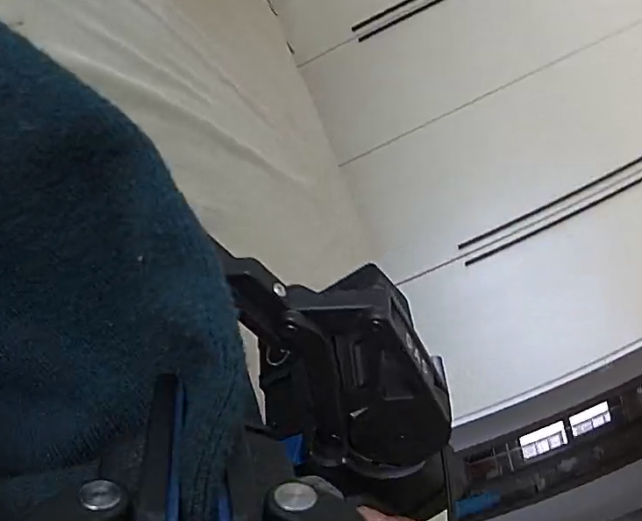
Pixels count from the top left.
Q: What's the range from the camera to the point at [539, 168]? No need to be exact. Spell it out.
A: One hundred eighty-four centimetres.
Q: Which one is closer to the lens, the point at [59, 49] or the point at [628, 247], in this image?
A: The point at [59, 49].
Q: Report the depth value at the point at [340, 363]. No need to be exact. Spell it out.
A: Twenty-five centimetres.
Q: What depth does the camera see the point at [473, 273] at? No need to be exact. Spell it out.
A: One hundred eighty-seven centimetres.
